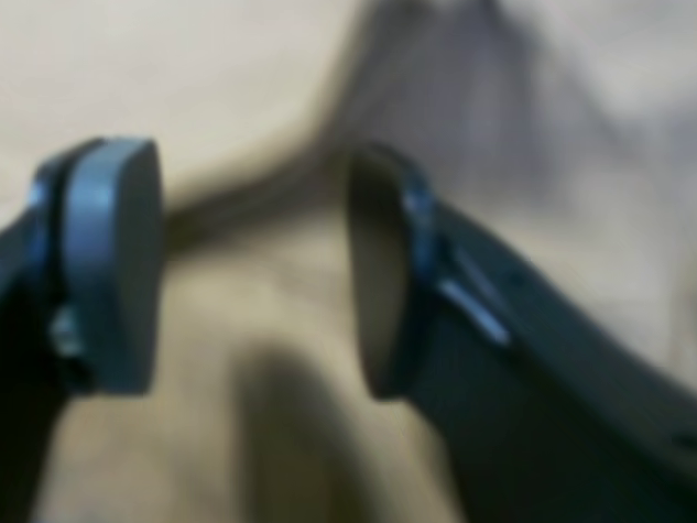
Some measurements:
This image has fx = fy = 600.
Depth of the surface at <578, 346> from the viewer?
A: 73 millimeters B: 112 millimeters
A
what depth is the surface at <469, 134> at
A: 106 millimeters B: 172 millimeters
B
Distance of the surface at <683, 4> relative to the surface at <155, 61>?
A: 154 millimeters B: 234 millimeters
A
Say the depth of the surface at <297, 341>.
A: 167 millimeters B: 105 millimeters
A
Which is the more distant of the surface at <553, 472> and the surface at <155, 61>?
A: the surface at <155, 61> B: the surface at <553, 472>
A
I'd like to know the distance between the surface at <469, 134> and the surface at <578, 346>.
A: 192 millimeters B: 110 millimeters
B
